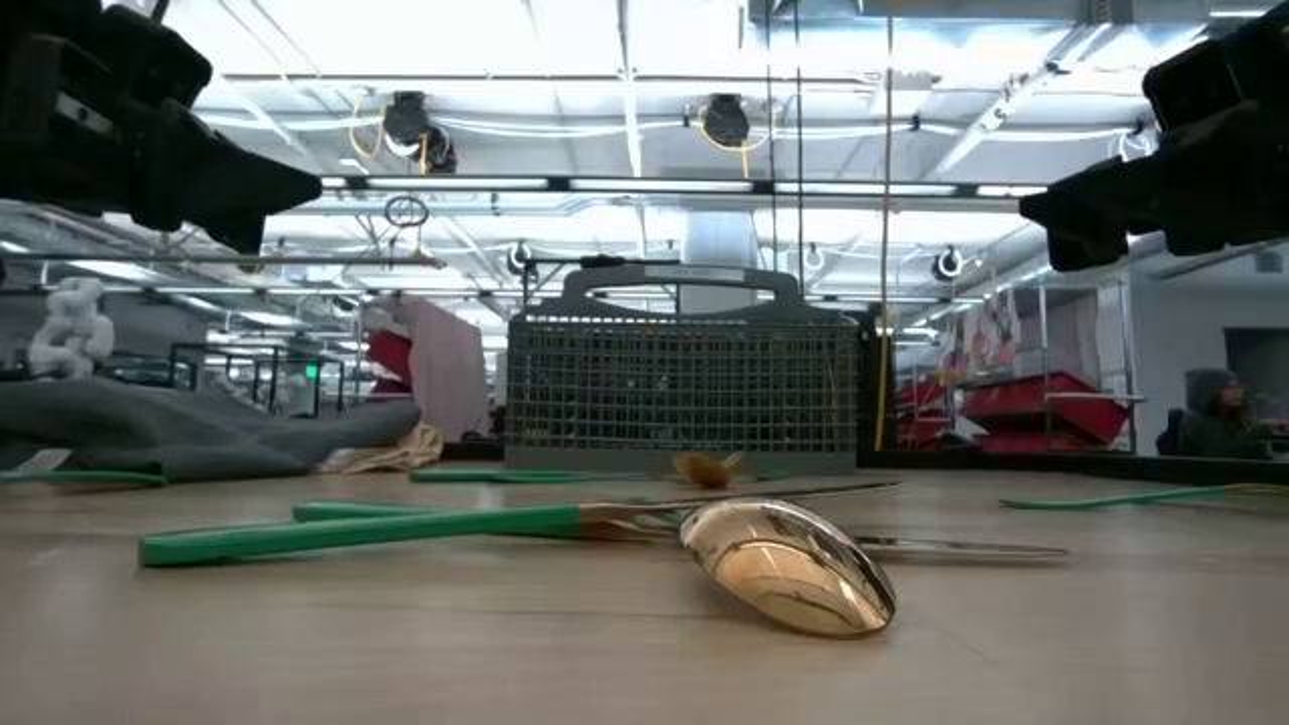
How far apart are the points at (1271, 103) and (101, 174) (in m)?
0.60
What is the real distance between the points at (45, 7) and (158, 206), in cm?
14.6
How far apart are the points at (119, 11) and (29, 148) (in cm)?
12.7
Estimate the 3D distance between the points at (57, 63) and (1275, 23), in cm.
57.9
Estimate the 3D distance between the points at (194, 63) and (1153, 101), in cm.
56.9
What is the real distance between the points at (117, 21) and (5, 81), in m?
0.10
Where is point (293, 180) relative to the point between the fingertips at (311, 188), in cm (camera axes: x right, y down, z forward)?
-0.7, -0.3, -0.7
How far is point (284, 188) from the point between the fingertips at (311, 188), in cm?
1.4
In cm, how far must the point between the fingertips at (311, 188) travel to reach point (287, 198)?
1.4
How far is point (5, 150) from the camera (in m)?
0.28
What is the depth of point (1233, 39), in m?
0.34
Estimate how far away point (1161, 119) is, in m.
0.38
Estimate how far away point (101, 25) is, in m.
0.36
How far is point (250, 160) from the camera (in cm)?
36.9
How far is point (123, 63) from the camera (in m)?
0.36
